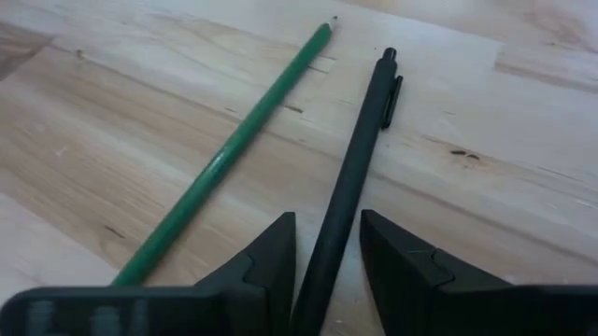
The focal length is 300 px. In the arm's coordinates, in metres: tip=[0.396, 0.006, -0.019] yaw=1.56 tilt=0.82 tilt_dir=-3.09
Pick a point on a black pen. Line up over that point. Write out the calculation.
Black pen: at (360, 140)
Spot straight below the gripper: (329, 220)
Gap right in the image: about 0.014 m
Gap up in the image: about 0.033 m
Image right, in the arm's axes = (cos(yaw), sin(yaw)) = (cos(1.56), sin(1.56)) = (0.011, 1.000)
Image up, in the arm's axes = (-sin(yaw), cos(yaw)) = (-1.000, 0.011)
Move = gap right * image right + gap up * image up = 0.014 * (0.011, 1.000) + 0.033 * (-1.000, 0.011) = (-0.033, 0.014) m
New position = tip + move = (0.396, 0.006) + (-0.033, 0.014) = (0.363, 0.020) m
Length of the move = sqrt((-0.033)^2 + 0.014^2) = 0.036 m
Lined up before the move (within 0.02 m)? 0.036 >= 0.02, so no
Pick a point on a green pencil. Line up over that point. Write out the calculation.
Green pencil: at (234, 148)
Spot straight below the gripper: (329, 220)
Gap right in the image: about -0.039 m
Gap up in the image: about 0.034 m
Image right, in the arm's axes = (cos(yaw), sin(yaw)) = (cos(1.56), sin(1.56)) = (0.011, 1.000)
Image up, in the arm's axes = (-sin(yaw), cos(yaw)) = (-1.000, 0.011)
Move = gap right * image right + gap up * image up = -0.039 * (0.011, 1.000) + 0.034 * (-1.000, 0.011) = (-0.034, -0.039) m
New position = tip + move = (0.396, 0.006) + (-0.034, -0.039) = (0.362, -0.033) m
Length of the move = sqrt((-0.034)^2 + (-0.039)^2) = 0.052 m
Lined up before the move (within 0.02 m)? 0.052 >= 0.02, so no
